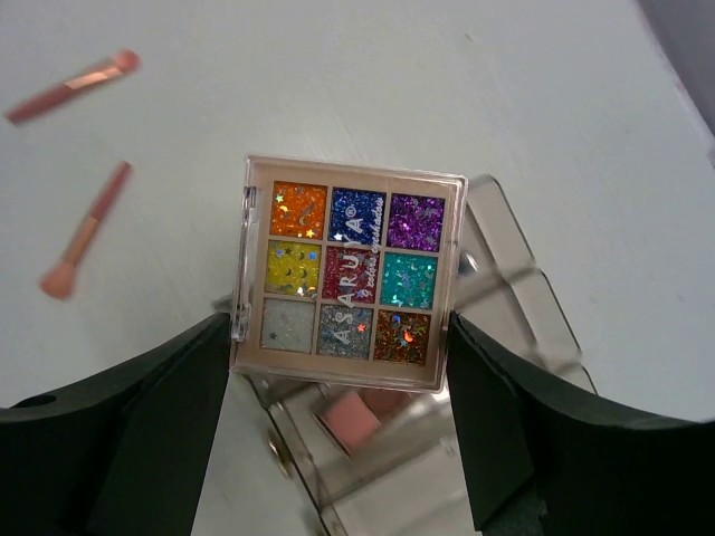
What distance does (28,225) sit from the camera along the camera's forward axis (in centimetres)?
33.6

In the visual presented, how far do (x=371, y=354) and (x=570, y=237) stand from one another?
322mm

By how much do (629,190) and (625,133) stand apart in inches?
2.15

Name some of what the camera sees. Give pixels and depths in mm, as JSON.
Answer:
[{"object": "square multicolour glitter palette", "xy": [348, 274], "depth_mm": 145}]

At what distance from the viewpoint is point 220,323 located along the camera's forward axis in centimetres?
13.1

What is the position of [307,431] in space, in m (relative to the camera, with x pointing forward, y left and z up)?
(0.358, 0.041, -0.129)

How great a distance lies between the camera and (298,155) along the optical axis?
367mm

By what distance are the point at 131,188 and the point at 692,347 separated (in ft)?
1.722

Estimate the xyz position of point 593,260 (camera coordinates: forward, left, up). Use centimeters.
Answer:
(40.3, -21.9, 1.3)

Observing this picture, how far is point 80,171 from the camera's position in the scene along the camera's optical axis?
1.124 ft

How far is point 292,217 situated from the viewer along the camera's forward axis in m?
0.142

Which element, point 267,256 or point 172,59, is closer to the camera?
point 267,256

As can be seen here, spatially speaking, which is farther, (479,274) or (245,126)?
(479,274)

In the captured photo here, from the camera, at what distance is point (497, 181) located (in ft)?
1.285

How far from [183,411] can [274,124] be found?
1.009 ft

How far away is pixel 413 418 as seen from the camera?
14.63 inches

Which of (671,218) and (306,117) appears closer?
(306,117)

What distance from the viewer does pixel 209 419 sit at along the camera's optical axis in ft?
0.399
